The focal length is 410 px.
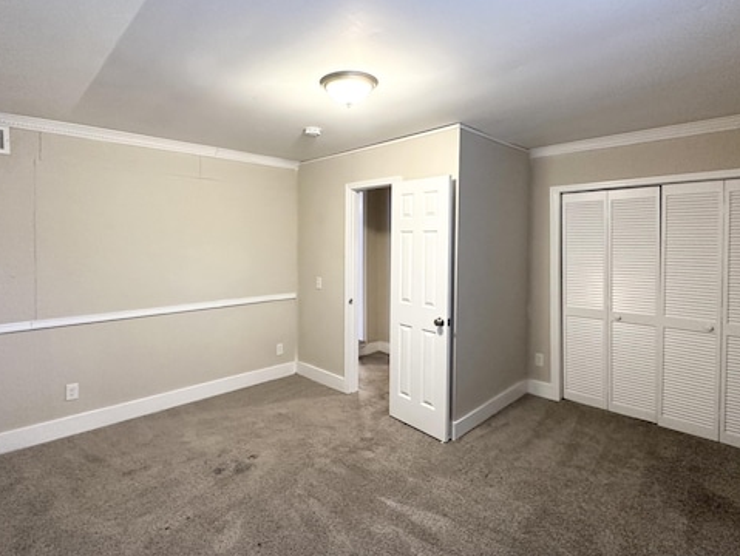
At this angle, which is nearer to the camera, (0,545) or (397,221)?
(0,545)

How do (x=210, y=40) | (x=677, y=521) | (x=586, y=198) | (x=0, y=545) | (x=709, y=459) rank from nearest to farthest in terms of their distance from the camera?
1. (x=210, y=40)
2. (x=0, y=545)
3. (x=677, y=521)
4. (x=709, y=459)
5. (x=586, y=198)

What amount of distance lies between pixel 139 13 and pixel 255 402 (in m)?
3.28

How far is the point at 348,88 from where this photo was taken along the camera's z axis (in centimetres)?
213

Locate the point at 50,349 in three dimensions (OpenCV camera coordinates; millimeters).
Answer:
(-2465, 538, 3082)

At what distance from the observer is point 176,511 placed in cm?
236

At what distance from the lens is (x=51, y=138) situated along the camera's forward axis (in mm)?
2931

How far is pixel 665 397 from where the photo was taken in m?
3.62

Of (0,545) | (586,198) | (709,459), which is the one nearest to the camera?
(0,545)

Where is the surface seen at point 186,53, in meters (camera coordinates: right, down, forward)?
(-0.89, -1.08, 1.84)

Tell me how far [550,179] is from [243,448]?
11.8ft

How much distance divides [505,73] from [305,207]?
2824 millimetres

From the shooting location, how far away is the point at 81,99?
8.06ft

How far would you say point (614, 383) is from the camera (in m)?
3.87

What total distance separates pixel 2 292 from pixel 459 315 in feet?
11.1

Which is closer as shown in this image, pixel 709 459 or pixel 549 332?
pixel 709 459

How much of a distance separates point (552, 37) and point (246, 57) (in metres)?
1.43

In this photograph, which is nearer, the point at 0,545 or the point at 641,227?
the point at 0,545

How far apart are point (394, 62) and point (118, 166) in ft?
8.49

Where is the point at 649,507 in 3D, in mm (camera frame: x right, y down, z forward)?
(1598, 1301, 2564)

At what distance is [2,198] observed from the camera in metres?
2.77

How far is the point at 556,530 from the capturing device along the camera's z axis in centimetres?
234

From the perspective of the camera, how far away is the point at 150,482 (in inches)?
104
